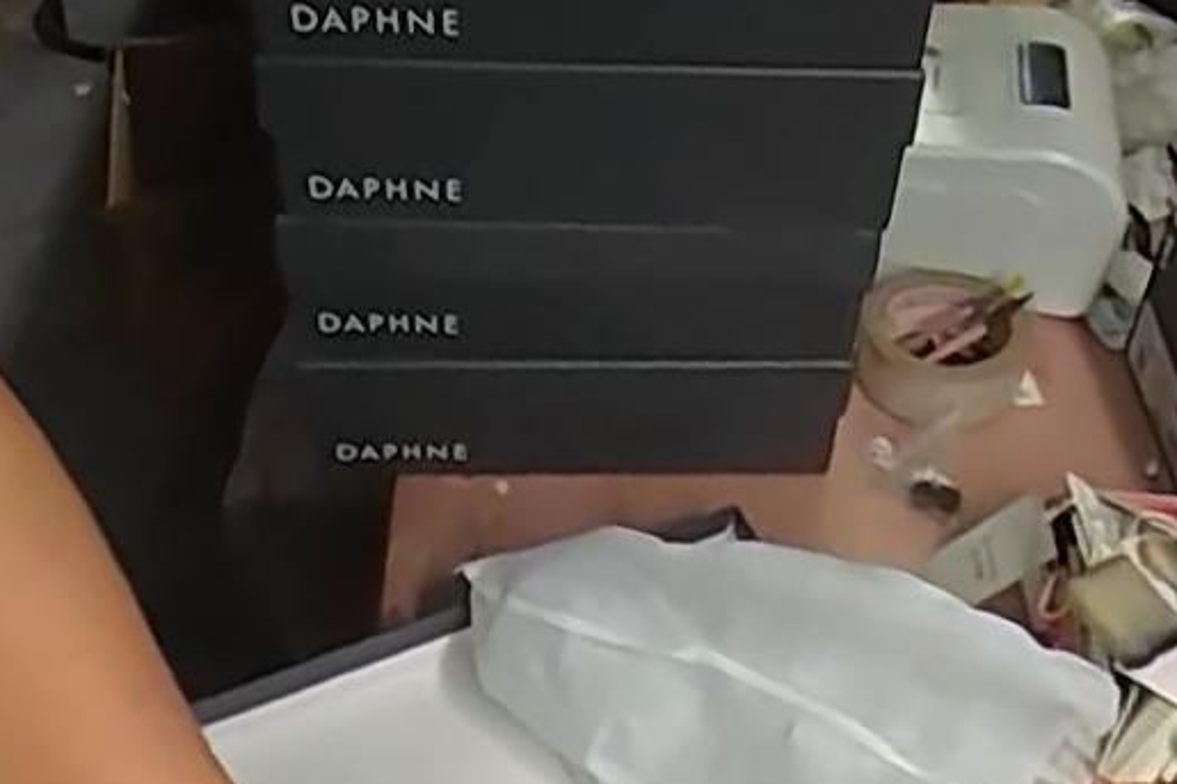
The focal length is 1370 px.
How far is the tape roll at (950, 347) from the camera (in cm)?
83.5
